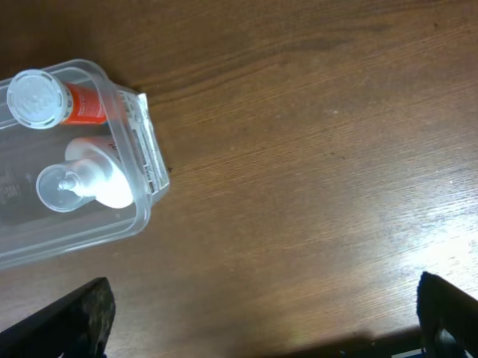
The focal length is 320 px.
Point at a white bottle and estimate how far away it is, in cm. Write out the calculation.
Position in the image: (84, 179)
Endpoints: (38, 177), (122, 171)
Size in the image = sqrt((122 - 38)**2 + (177 - 171)**2) = 84 px
Actual size ~ 5.5 cm
Distance from the camera = focal length * actual size / size in the image = 320 * 5.5 / 84 = 21.0 cm
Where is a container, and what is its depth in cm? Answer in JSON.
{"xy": [2, 232], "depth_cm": 36.0}
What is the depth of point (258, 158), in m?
0.331
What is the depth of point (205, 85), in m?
0.321
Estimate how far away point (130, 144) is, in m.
0.262
